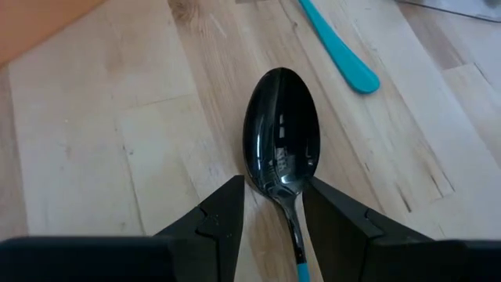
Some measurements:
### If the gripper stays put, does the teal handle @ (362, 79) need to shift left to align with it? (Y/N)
Y.

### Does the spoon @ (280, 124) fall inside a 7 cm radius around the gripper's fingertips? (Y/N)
Y.

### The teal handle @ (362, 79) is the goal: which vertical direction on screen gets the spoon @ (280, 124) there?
Up.

